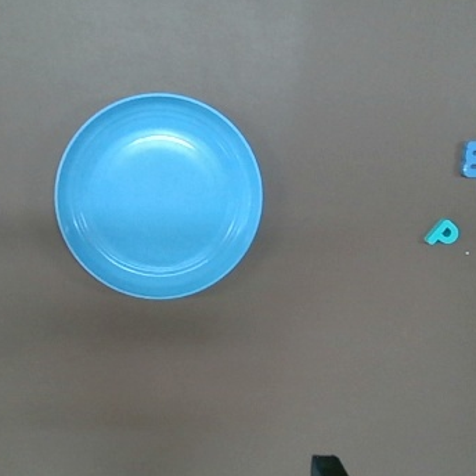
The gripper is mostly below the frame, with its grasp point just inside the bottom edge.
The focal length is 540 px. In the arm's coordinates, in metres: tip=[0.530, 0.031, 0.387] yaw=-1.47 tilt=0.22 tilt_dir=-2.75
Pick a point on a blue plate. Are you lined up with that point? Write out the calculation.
Blue plate: pixel (159, 197)
Where the gripper would land: (151, 212)
Offset right in the picture ≈ 0.008 m
Offset up in the picture ≈ 0.014 m
Picture right, in the arm's axes = (cos(yaw), sin(yaw)) = (cos(-1.47), sin(-1.47)) = (0.101, -0.995)
Picture up, in the arm's axes = (-sin(yaw), cos(yaw)) = (0.995, 0.101)
Move = offset right × picture right + offset up × picture up = 0.008 × (0.101, -0.995) + 0.014 × (0.995, 0.101) = (0.015, -0.007) m
New position = tip + move = (0.530, 0.031) + (0.015, -0.007) = (0.545, 0.024) m
Distance to move = √(0.015² + (-0.007)²) = 0.017 m
Lined up (within 0.02 m)? 0.017 < 0.02, so yes
